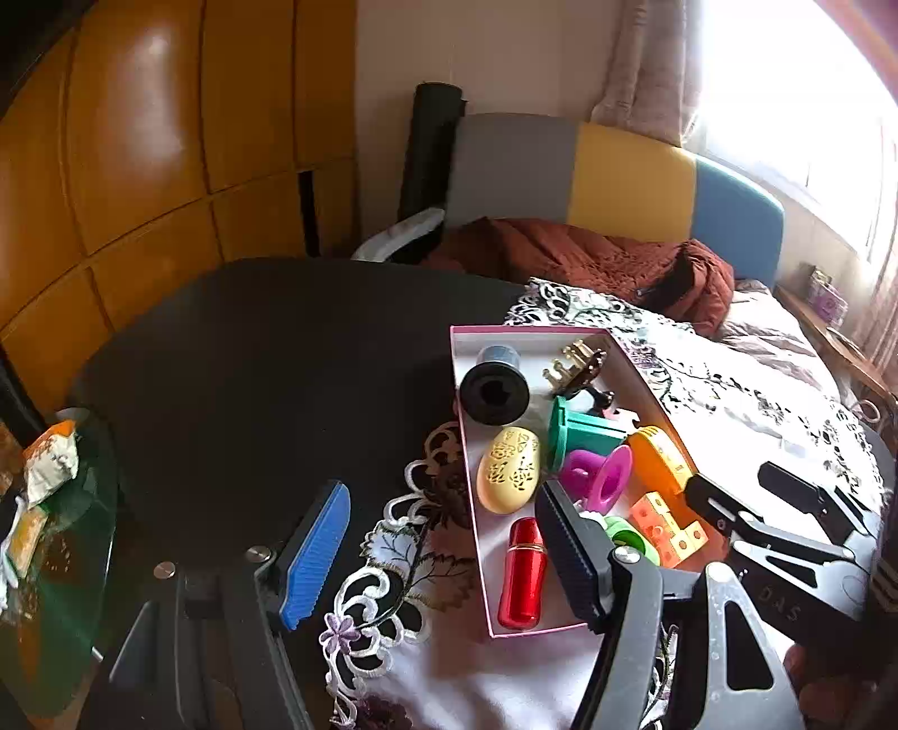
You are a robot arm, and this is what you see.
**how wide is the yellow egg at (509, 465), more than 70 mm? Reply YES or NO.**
NO

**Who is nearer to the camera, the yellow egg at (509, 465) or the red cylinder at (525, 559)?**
The red cylinder is in front.

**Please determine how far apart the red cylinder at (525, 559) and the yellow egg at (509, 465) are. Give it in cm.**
Just about 6.7 cm.

